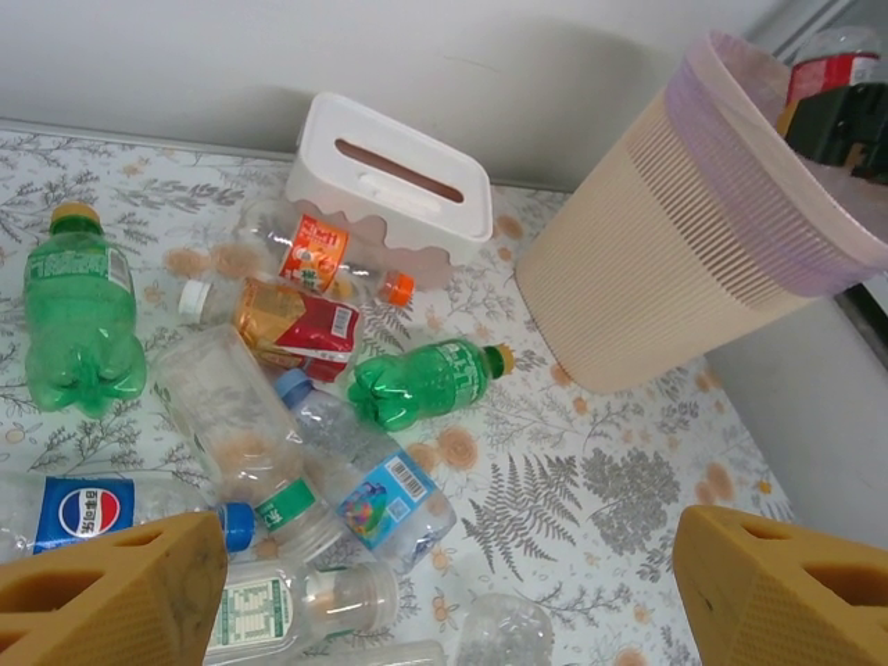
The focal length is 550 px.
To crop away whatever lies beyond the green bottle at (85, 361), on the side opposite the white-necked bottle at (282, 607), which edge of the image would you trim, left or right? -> left
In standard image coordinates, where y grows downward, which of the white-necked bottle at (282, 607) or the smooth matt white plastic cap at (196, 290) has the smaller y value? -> the smooth matt white plastic cap
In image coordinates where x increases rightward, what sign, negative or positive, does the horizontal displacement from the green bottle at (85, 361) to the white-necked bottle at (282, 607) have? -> positive
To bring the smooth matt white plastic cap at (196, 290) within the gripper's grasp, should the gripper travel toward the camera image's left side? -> yes
